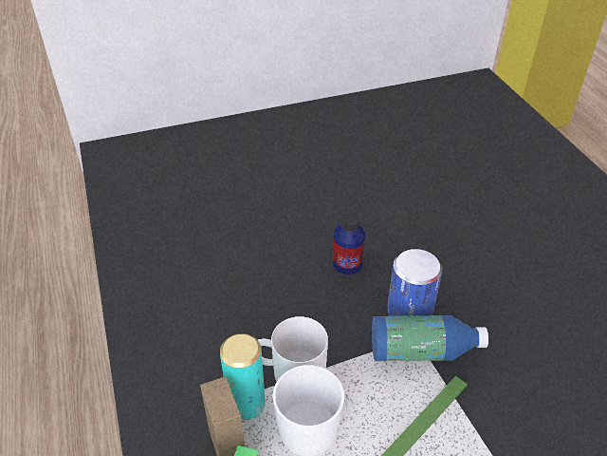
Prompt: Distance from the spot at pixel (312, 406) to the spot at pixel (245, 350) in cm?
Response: 15.3

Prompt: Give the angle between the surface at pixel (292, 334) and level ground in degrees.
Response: 89

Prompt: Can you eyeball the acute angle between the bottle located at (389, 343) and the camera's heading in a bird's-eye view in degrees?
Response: 89

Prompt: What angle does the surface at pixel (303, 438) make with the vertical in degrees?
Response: 4

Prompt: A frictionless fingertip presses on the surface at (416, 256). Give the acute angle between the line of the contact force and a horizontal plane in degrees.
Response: 90

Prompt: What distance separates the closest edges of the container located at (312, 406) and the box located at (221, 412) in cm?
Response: 4.8

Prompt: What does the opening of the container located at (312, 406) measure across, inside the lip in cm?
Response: 8.6

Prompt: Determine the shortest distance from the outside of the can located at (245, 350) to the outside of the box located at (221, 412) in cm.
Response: 0.9

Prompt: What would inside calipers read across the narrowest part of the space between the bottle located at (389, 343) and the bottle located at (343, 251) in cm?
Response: 13.2

